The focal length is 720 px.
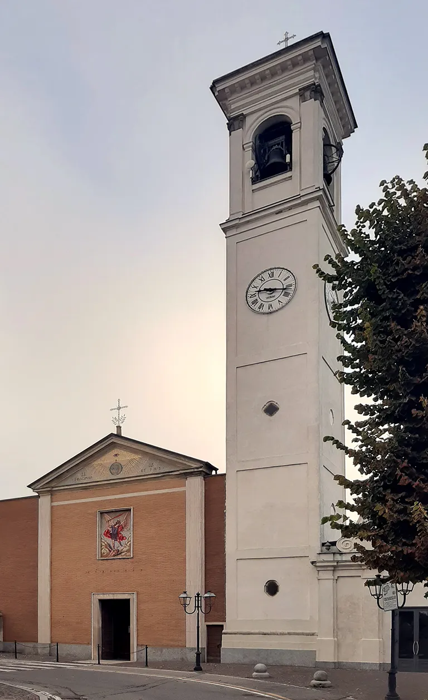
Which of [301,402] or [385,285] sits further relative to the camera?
[301,402]

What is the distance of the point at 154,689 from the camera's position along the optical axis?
17438 millimetres

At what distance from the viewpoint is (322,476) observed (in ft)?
76.9

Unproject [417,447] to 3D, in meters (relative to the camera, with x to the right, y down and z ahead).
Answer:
(3.24, 1.55, 11.47)

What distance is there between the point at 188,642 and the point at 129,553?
405 centimetres

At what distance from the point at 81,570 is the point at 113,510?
8.90ft

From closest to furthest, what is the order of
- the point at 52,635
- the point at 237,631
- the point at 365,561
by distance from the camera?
the point at 365,561
the point at 237,631
the point at 52,635

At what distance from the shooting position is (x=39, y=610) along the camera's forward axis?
1119 inches

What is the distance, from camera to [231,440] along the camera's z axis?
2520 centimetres

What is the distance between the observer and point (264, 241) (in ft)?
87.4

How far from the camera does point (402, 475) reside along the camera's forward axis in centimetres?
1098

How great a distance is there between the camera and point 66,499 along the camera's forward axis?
29203mm

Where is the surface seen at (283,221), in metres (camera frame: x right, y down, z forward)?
(2.53, -4.68, 26.33)

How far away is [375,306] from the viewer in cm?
1202

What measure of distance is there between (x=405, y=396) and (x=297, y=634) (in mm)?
13459

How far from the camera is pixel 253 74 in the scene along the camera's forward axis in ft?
91.3

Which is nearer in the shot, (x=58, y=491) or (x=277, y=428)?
(x=277, y=428)

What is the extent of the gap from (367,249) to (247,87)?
18234mm

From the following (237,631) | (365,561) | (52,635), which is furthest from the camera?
(52,635)

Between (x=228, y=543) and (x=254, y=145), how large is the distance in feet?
49.3

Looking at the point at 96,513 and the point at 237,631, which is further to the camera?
the point at 96,513

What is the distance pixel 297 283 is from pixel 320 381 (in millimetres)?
3734

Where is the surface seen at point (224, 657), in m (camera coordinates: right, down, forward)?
(0.33, 9.96, 23.30)
